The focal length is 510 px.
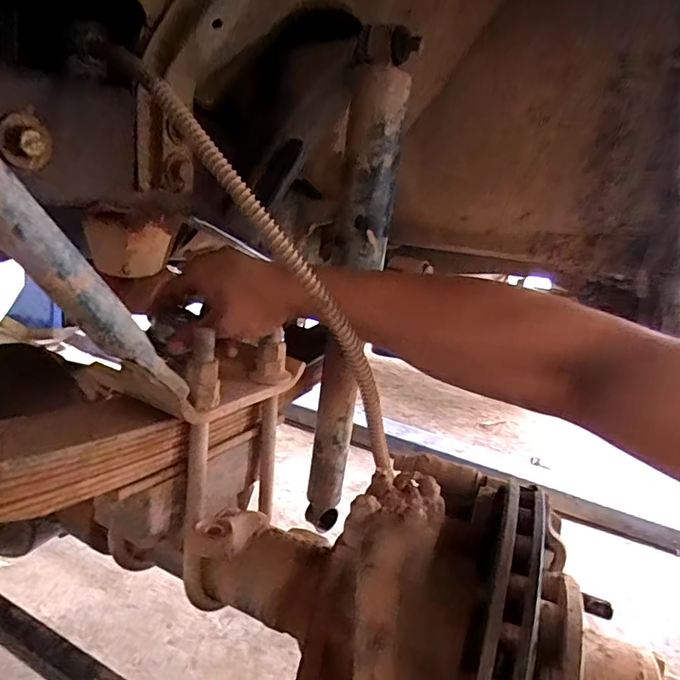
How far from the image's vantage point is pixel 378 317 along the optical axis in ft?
1.291

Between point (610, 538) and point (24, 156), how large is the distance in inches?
64.46

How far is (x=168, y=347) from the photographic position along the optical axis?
1.397 ft

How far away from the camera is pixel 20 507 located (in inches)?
11.72

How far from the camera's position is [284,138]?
0.554 m

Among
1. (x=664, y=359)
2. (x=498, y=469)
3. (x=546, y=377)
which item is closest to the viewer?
(x=664, y=359)

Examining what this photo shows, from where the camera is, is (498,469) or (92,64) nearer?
(92,64)

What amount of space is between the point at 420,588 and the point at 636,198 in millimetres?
589

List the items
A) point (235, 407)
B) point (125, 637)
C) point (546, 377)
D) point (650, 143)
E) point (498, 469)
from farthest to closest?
1. point (498, 469)
2. point (125, 637)
3. point (650, 143)
4. point (235, 407)
5. point (546, 377)

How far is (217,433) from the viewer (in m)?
0.460

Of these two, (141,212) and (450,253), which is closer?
(141,212)

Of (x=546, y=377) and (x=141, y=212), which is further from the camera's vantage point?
(x=141, y=212)

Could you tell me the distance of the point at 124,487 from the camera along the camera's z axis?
0.370 meters

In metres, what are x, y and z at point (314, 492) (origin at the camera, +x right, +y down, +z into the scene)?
(-0.030, 0.182, 0.605)

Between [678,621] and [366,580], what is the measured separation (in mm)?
1235

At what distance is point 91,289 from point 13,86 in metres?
0.204

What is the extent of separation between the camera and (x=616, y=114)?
61.6 cm

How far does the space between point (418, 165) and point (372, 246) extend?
0.336 metres

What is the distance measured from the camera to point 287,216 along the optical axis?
2.146ft

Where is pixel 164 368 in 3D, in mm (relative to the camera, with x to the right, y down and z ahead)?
(-103, 17, 297)

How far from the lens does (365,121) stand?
49.1 centimetres

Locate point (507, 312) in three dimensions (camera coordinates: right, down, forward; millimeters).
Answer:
(114, -19, 348)

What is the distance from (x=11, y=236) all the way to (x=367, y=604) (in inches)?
11.19
